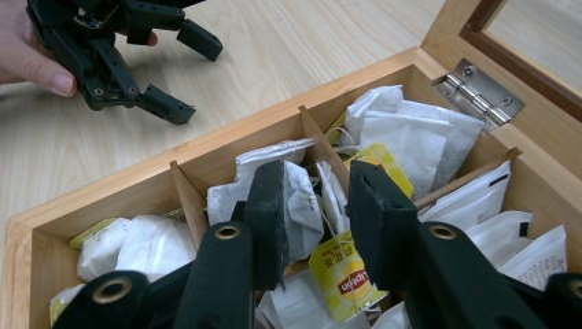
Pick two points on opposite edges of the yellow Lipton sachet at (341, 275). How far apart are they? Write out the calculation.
Real span ≈ 3.0 cm
Opposite edges: (324, 244), (360, 309)
Apparent span = √((360 - 324)² + (309 - 244)²) = 74 px
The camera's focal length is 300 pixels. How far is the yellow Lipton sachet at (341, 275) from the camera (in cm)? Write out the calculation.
Depth = focal length × real span / apparent span = 300 × 3.0 / 74 = 12.2 cm
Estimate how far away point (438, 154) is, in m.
0.142
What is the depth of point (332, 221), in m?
0.132
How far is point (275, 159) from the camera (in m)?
0.150
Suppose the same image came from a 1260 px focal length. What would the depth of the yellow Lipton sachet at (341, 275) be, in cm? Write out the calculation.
Depth = focal length × real span / apparent span = 1260 × 3.0 / 74 = 51.1 cm
